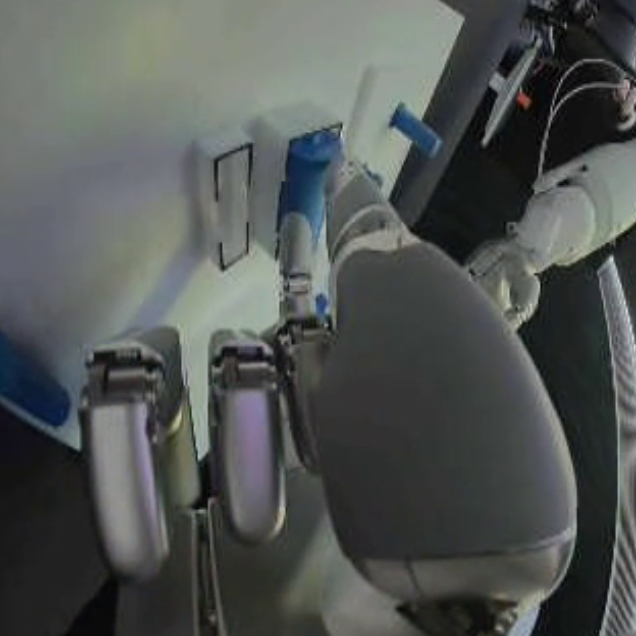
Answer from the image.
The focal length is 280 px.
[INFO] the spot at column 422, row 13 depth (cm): 14.0
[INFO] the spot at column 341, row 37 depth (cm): 11.1
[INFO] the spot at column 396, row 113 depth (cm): 19.3
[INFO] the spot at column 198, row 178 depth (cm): 10.6
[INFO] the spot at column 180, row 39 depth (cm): 6.4
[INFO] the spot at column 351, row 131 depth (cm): 17.1
